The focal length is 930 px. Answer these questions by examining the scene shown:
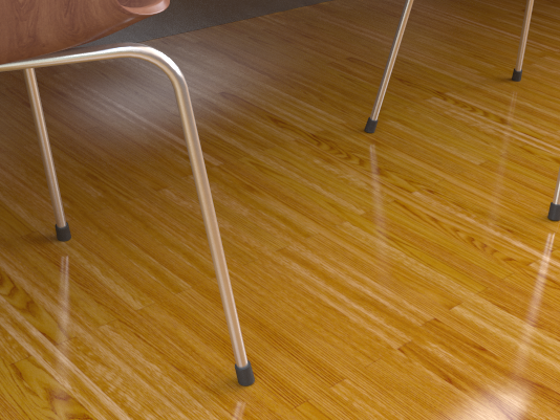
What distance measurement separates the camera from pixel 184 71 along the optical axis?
1.72 m

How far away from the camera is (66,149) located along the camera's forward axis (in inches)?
55.8

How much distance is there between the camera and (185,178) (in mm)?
1351

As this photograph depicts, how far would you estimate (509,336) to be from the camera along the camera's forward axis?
105cm

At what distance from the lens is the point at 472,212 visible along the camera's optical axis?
130 centimetres

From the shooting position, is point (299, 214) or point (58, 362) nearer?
point (58, 362)

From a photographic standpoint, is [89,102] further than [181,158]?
Yes

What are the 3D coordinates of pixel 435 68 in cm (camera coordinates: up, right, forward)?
(28, 30, 180)

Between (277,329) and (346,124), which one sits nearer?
(277,329)

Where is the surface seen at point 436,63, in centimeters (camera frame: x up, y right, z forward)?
(29, 31, 183)

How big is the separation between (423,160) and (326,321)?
1.52ft

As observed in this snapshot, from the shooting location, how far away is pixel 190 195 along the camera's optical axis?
4.29 ft

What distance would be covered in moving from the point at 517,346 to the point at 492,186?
1.28ft

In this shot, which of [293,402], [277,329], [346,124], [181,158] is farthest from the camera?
[346,124]

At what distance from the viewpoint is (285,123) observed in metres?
1.54

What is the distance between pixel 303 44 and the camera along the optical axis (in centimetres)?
189

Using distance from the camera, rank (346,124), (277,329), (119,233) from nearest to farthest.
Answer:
(277,329), (119,233), (346,124)

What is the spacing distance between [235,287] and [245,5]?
1033mm

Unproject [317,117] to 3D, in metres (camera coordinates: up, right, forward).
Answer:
(0.16, 0.06, 1.57)

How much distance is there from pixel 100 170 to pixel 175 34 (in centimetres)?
62

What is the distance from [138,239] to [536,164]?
0.64 m

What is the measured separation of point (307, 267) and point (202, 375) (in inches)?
9.6

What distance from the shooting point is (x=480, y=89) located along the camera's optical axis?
1.72 metres
